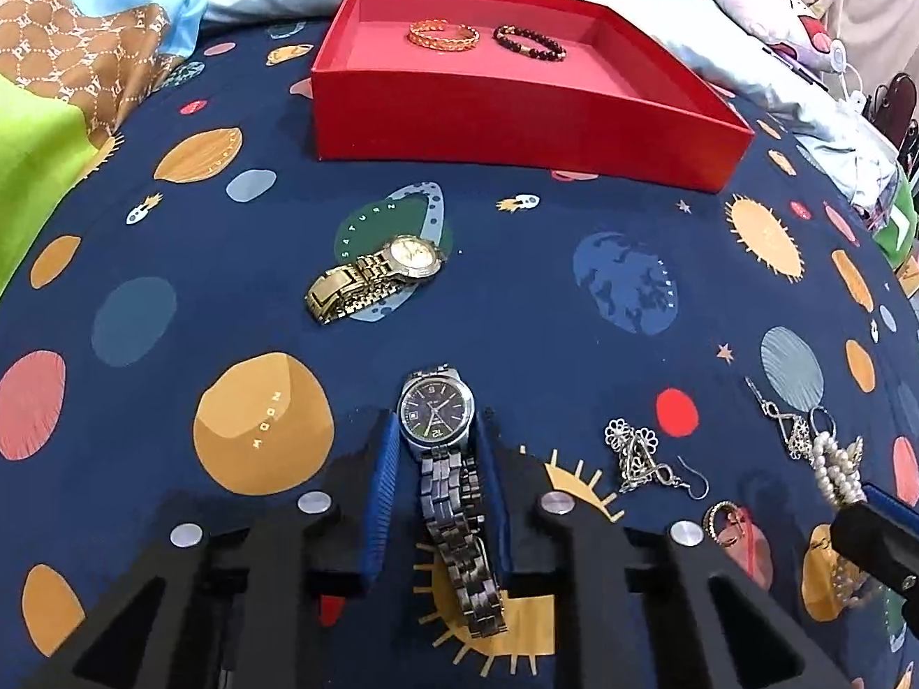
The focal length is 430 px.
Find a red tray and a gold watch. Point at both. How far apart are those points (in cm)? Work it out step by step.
Red tray: pixel (622, 109), depth ≈ 17.6 cm
Gold watch: pixel (405, 261), depth ≈ 15.6 cm
Gap across the image ≈ 12.7 cm
Depth gap = 17.6 - 15.6 = 2.0 cm
Distance = sqrt(gap across the image^2 + depth gap^2) = sqrt(12.7^2 + 2.0^2) = 12.9 cm
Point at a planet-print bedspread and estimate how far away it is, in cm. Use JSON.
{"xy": [153, 368], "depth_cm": 12.7}
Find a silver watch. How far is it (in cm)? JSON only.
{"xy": [436, 403], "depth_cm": 11.8}
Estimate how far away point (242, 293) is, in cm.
14.9
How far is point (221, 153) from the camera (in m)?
0.197
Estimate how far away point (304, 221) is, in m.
0.172
